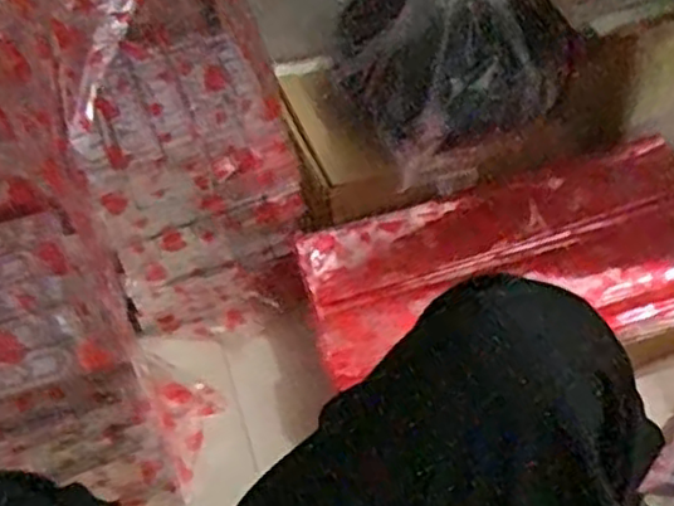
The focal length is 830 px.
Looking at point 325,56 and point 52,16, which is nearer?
point 52,16

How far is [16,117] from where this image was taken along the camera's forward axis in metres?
0.746

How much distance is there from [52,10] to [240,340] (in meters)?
0.432

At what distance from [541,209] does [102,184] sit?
19.37 inches

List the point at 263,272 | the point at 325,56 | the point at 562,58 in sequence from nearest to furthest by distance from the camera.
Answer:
the point at 562,58 < the point at 263,272 < the point at 325,56

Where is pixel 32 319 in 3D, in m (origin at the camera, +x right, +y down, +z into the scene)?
(-0.267, 0.058, 0.743)

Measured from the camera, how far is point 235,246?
3.236ft

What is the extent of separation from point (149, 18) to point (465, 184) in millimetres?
403

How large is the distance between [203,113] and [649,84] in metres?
0.541

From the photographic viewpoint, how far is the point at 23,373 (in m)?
0.729

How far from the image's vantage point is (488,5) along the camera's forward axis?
84.5 centimetres

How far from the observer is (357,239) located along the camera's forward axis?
98.2cm

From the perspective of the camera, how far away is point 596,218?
0.963m

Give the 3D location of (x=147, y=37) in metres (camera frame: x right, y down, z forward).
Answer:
(-0.201, -0.229, 0.901)

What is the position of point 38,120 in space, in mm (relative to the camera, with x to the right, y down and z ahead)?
(-262, -117, 748)

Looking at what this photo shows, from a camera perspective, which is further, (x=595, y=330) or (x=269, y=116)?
(x=269, y=116)

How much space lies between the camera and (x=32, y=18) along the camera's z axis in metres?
0.821

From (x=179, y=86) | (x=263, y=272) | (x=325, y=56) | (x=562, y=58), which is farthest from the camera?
(x=325, y=56)

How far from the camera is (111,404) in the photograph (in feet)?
2.463

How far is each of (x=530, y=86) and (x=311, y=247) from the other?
12.15 inches

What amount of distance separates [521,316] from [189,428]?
0.605m

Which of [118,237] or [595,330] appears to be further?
[118,237]

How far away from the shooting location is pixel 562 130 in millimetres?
984
